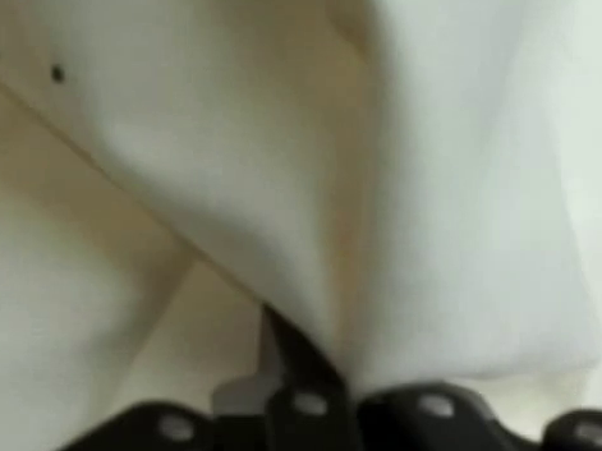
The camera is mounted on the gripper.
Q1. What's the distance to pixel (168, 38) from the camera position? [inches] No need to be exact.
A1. Around 6 inches.

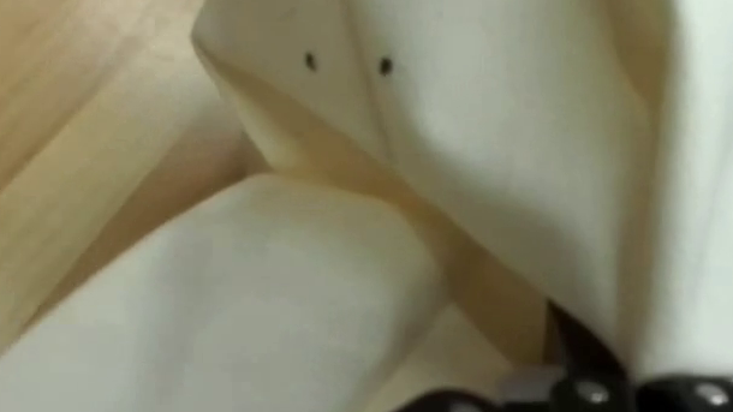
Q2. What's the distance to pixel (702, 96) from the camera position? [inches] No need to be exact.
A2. Around 5 inches.

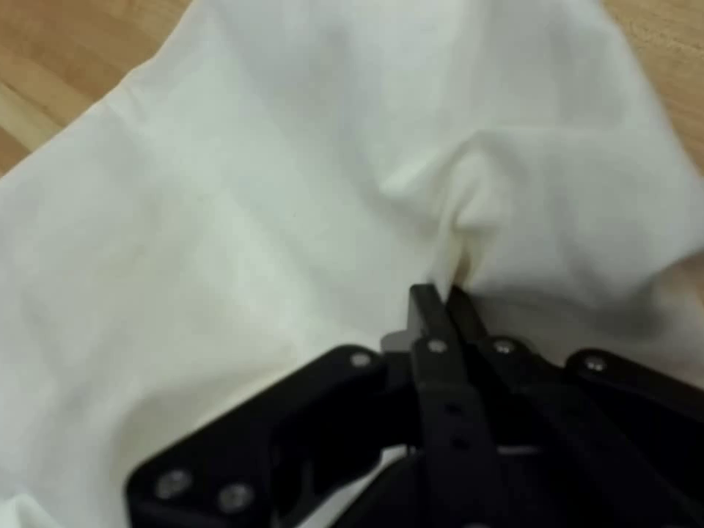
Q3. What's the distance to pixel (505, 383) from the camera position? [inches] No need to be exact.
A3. Around 4 inches.

